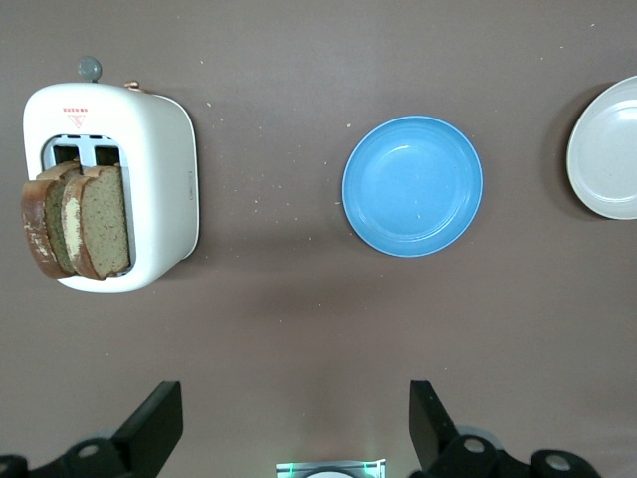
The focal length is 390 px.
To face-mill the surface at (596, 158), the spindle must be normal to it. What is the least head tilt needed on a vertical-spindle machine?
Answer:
Around 2 deg
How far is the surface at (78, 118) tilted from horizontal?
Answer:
Around 3 deg
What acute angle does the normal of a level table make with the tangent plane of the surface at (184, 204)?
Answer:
Around 1 deg
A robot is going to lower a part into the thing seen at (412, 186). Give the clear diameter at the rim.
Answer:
Around 19 centimeters
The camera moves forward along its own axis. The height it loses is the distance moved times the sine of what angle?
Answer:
Around 76 deg
